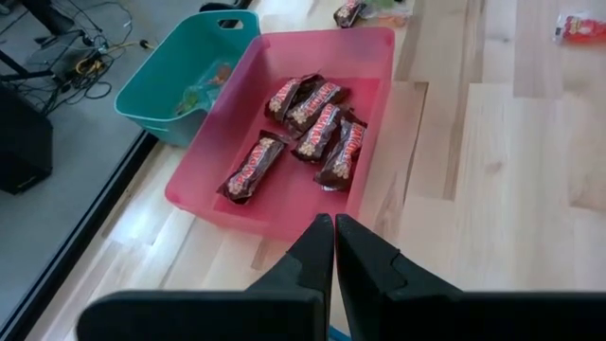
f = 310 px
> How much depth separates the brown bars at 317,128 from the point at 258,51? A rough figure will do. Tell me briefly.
Depth difference is 68 mm.
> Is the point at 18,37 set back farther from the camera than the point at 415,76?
Yes.
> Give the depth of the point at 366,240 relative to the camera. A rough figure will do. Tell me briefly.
Roughly 82 mm.
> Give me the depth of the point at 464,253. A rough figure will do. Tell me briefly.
The depth is 260 mm.
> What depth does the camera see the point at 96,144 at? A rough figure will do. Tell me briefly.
Maybe 2049 mm.
